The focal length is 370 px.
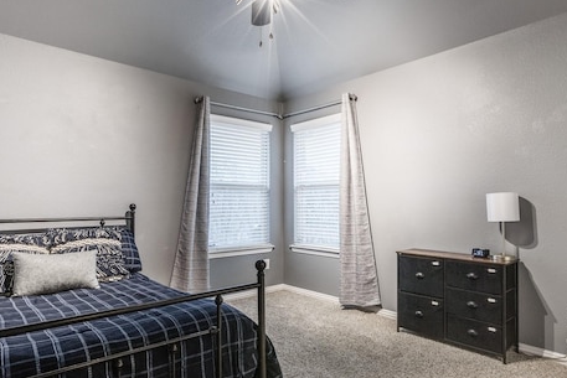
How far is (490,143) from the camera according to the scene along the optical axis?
3.02 metres

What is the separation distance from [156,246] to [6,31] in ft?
7.12

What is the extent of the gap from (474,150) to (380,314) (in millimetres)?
1827

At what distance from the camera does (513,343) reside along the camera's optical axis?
2.79m

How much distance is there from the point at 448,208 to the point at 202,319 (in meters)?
2.39

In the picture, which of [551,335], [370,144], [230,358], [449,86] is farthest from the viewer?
[370,144]

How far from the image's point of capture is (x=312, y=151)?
4.53m

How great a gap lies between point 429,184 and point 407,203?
296 millimetres

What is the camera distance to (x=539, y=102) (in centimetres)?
275

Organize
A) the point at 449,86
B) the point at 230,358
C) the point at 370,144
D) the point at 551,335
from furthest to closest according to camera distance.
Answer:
the point at 370,144, the point at 449,86, the point at 551,335, the point at 230,358

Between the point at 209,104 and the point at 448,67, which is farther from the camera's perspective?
the point at 209,104

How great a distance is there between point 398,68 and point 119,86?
8.90ft

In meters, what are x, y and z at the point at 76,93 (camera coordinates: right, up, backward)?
(-1.84, 0.85, -3.43)

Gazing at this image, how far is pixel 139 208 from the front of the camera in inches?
148

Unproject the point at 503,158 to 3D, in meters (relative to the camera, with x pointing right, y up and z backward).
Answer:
(1.76, 0.25, -2.94)

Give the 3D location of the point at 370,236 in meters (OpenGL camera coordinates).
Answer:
(0.91, -0.49, -3.85)

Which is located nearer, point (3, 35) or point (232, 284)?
point (3, 35)

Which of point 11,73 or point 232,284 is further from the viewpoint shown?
point 232,284

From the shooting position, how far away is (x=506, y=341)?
2655 mm

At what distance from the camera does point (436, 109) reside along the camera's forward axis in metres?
3.39

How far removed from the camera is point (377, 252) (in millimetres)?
3845

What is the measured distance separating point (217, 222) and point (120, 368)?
2.74 metres

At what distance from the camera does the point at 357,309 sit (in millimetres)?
3893
